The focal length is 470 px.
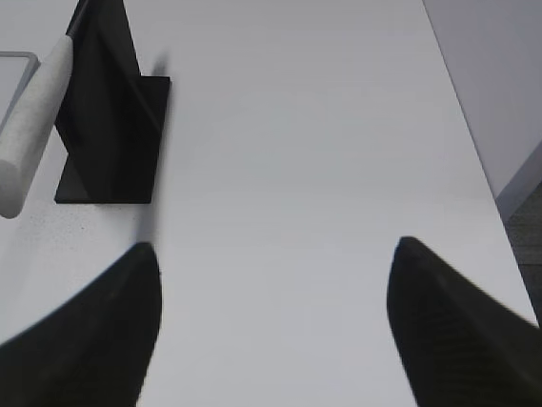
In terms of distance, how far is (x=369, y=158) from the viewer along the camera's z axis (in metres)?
0.439

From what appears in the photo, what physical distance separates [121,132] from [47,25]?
0.694 ft

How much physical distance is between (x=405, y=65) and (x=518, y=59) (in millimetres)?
144

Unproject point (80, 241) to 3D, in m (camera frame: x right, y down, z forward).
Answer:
(-0.151, 0.030, 0.380)

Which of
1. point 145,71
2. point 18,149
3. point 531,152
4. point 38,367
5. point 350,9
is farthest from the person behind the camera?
point 350,9

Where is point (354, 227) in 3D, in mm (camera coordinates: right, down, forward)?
(71, 20, 398)

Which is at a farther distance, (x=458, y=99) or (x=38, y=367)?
(x=458, y=99)

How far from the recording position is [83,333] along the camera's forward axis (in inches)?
3.14

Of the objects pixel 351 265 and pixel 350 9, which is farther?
pixel 350 9

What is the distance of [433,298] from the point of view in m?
0.093

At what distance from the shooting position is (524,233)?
1296mm

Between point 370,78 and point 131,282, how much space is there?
0.449 metres

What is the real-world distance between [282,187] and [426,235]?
0.130m

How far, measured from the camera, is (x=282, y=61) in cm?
51.0

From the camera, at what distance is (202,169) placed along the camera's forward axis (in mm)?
424

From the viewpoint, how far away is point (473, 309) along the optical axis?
0.083m

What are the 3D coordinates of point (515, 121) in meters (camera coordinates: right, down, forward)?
(0.209, -0.070, 0.394)

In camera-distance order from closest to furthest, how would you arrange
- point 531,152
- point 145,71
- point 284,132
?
point 531,152
point 284,132
point 145,71

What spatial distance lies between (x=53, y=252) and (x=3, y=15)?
319 mm

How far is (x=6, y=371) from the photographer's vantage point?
7.0cm

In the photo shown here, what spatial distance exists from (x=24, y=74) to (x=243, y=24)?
0.239 metres

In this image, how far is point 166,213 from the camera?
0.398 metres

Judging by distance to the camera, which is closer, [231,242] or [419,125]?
[231,242]
